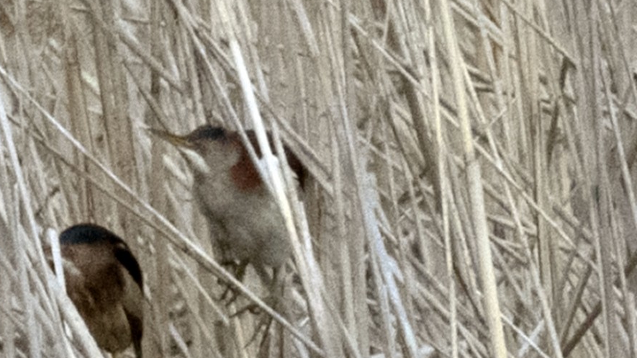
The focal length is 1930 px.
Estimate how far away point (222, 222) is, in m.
1.756
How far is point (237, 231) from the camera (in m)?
1.743
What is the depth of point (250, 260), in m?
1.754
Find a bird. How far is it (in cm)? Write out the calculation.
Pixel: (236, 197)
Opposite edges: (201, 126), (274, 269)
Size in pixels = sqrt((274 - 201)**2 + (269 - 126)**2) = 161 px
Actual size ~ 14.5 cm
Depth = focal length * actual size / size in pixels = 1930 * 14.5 / 161 = 173.8 cm
